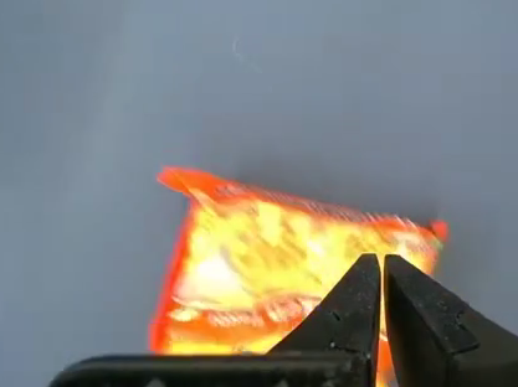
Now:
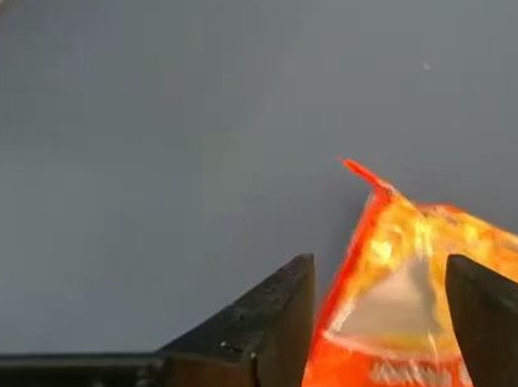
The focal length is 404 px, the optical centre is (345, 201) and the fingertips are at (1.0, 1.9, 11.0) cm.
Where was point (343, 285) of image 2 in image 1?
[180, 267]
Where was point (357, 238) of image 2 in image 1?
[184, 233]
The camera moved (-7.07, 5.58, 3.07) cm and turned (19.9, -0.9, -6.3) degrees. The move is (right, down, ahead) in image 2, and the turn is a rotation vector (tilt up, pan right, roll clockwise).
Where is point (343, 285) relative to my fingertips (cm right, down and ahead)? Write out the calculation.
Match in image 1: (180, 267)
Lens distortion: small
Without the rotation = (180, 267) rotated by (-19.9, 0.9, 6.3) degrees = (153, 403)
Shift in x = 153 - 343 = -190 px
Pixels from centre = 153 - 345 = -192 px
Depth = (focal length * move right - pixels from centre * move ahead) / shift = (404 * (-7.07) - (-192) * 3.07) / (-190) = (-2856.28 - (-589.44)) / (-190) = -2266.84 / (-190) = 11.9 cm
Right of the camera = (x - centre x) * depth / focal length = (343 - 345) * 11.9 / 404 = -0.1 cm
Down from the camera = (y - centre y) * depth / focal length = (285 - 201) * 11.9 / 404 = 2.5 cm
From the fingertips = (right, down, depth) - fingertips = (-0.1, 2.5, 11.9) - (1.0, 1.9, 11.0) = (-1.1, 0.6, 0.9) cm
Between the fingers? maybe
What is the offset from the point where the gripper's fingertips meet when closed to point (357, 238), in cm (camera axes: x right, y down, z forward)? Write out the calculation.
Match in image 1: (184, 233)
Lens distortion: small
Without the rotation = (184, 233) rotated by (-19.9, 0.9, 6.3) degrees = (167, 363)
Shift in x = 167 - 357 = -190 px
Pixels from centre = 167 - 345 = -178 px
Depth = (focal length * move right - pixels from centre * move ahead) / shift = (404 * (-7.07) - (-178) * 3.07) / (-190) = (-2856.28 - (-546.46)) / (-190) = -2309.82 / (-190) = 12.2 cm
Right of the camera = (x - centre x) * depth / focal length = (357 - 345) * 12.2 / 404 = 0.4 cm
Down from the camera = (y - centre y) * depth / focal length = (238 - 201) * 12.2 / 404 = 1.1 cm
From the fingertips = (right, down, depth) - fingertips = (0.4, 1.1, 12.2) - (1.0, 1.9, 11.0) = (-0.6, -0.8, 1.2) cm
Between the fingers? maybe
